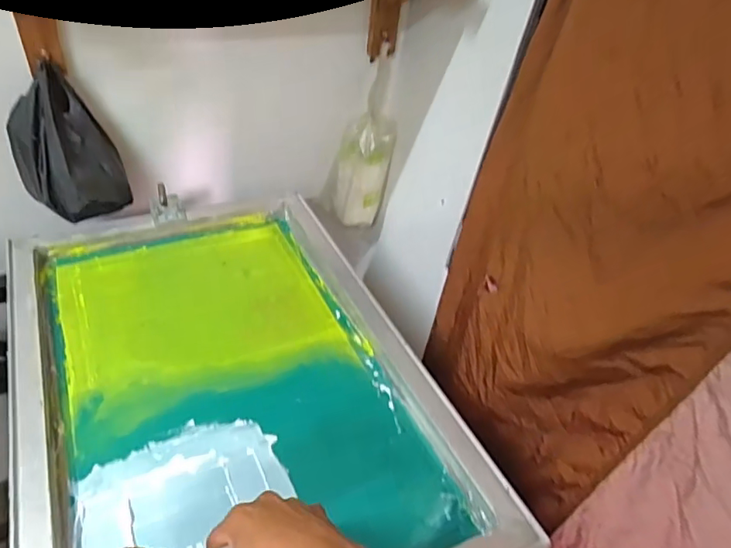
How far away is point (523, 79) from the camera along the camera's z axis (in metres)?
0.643

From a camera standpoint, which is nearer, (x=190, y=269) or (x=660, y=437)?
(x=660, y=437)

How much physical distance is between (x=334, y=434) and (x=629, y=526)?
31.4cm

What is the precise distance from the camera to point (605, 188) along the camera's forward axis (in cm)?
51.2

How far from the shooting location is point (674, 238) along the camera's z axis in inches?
18.69

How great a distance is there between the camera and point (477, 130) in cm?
83.7

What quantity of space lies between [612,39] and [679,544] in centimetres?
46.0

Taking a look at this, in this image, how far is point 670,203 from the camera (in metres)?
0.470

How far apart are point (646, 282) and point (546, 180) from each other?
144 mm

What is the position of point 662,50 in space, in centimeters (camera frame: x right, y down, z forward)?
(23.4, -17.7, 43.9)

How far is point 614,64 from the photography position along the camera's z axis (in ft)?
1.575

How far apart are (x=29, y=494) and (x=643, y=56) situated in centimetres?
67.5

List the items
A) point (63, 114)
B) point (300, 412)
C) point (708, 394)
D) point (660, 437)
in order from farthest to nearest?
point (63, 114) → point (300, 412) → point (660, 437) → point (708, 394)

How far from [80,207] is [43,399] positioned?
34.2 cm

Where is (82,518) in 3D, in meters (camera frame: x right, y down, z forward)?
(-0.278, 0.240, 0.499)

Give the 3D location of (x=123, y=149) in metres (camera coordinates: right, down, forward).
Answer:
(-0.403, -0.207, 0.851)

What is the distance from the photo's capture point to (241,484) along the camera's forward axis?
21.61 inches

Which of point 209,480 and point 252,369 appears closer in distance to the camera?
point 209,480

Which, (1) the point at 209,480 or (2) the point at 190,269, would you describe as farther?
(2) the point at 190,269

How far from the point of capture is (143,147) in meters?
0.863

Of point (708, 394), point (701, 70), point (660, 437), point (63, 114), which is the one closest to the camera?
point (701, 70)

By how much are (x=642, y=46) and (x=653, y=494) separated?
41.2 cm

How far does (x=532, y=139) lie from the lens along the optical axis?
58.9 cm
